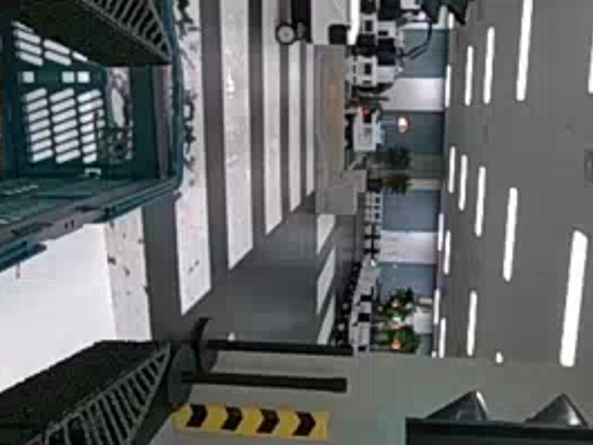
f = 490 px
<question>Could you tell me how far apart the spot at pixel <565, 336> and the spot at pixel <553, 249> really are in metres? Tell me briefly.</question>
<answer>Close to 0.89 meters.</answer>
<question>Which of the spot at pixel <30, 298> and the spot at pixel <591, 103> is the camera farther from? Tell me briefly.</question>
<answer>My answer is the spot at pixel <591, 103>.</answer>
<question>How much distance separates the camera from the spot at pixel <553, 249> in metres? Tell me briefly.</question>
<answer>Approximately 4.52 meters.</answer>
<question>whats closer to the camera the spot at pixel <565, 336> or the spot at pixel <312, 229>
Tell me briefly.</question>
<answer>Should be the spot at pixel <565, 336>.</answer>
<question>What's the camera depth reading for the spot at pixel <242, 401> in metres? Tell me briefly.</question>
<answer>That's 2.67 meters.</answer>
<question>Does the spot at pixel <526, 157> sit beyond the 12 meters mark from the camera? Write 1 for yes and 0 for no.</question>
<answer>0</answer>
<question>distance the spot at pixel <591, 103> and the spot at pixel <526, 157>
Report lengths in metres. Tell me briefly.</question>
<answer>Estimated: 1.84 meters.</answer>
